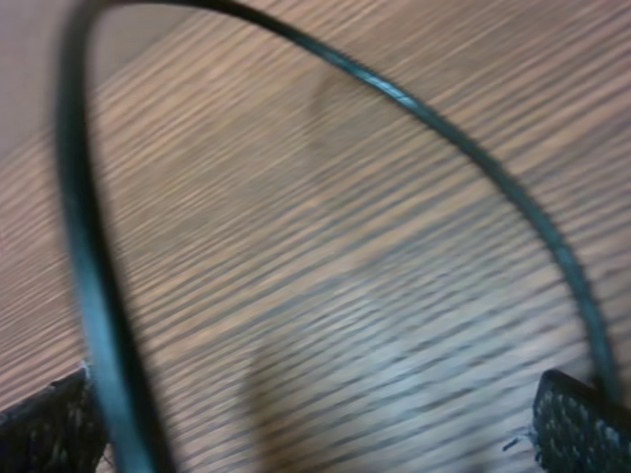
The camera sees the surface at x=275, y=222 at a depth of 15.5 cm.
Seen from the camera, the surface at x=182, y=167 lies at a depth of 18.8 cm.
In this image, the depth of the surface at x=559, y=270 is roughly 10.8 cm.
Comparing how far the surface at x=600, y=333 and the surface at x=167, y=185 are from the camera, the farther is the surface at x=167, y=185.
The estimated depth of the surface at x=530, y=116 from the camera is 12.6 cm.
In the real scene, the surface at x=530, y=116 and the surface at x=275, y=222 are separated by 9.0 cm, point to point.
The z-distance from the camera to the surface at x=161, y=75 is 22.0 cm.
A straight line from the surface at x=161, y=75 to the surface at x=182, y=167 would be 6.5 cm long.
